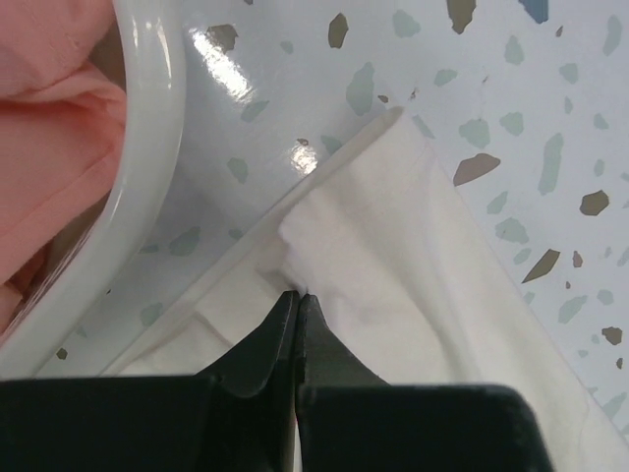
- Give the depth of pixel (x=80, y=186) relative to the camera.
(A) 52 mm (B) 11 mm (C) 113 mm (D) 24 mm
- C
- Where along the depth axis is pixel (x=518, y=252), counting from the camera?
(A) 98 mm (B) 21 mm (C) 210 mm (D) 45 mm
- C
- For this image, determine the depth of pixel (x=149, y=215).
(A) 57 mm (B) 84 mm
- B
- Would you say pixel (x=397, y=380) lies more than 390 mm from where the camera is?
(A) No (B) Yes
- A
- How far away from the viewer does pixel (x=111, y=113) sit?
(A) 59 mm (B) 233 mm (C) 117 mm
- C
